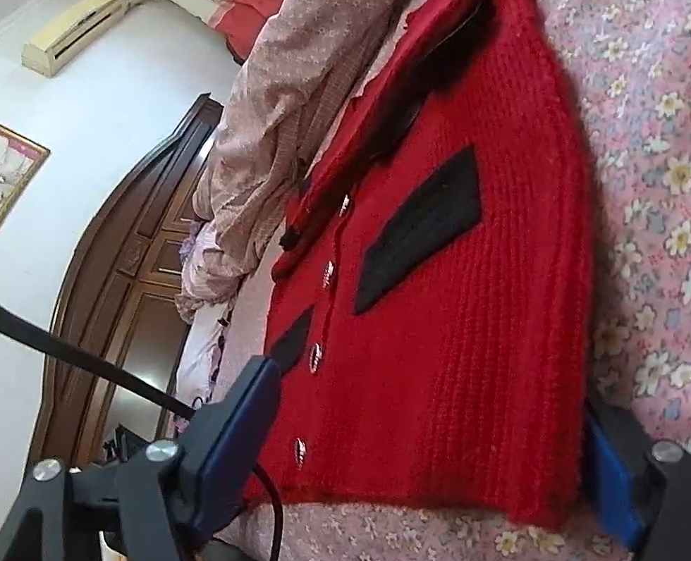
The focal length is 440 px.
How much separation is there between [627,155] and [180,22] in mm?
3121

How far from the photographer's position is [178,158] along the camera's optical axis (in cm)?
196.5

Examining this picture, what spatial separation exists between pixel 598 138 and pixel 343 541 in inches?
8.74

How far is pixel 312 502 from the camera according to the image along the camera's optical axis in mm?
245

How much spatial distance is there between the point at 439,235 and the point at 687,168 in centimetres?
11.6

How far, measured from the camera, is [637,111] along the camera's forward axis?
0.345 feet

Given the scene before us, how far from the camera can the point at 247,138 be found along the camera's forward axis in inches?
28.29

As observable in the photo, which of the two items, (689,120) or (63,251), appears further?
(63,251)

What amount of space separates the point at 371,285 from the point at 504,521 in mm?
155

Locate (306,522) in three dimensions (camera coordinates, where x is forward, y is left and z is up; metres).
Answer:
(0.249, 0.030, -0.157)

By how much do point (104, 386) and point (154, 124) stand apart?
54.00 inches

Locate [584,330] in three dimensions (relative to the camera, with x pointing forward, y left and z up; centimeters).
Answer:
(9.6, -5.9, -1.4)

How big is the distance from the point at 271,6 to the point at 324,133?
2.081 metres

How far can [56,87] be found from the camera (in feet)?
5.937

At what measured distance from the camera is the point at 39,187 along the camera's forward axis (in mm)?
1595

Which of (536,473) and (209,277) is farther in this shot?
(209,277)

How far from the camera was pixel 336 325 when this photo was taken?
10.97 inches

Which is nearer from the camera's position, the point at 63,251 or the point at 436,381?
the point at 436,381

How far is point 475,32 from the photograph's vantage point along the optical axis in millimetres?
216

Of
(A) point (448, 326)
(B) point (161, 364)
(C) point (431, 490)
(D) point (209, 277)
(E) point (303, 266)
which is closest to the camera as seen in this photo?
(C) point (431, 490)

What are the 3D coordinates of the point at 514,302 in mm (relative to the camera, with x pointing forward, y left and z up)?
(131, -54, -8)

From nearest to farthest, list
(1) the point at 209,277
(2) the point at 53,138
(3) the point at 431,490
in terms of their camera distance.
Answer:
(3) the point at 431,490
(1) the point at 209,277
(2) the point at 53,138

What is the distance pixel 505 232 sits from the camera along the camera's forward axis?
14.9cm
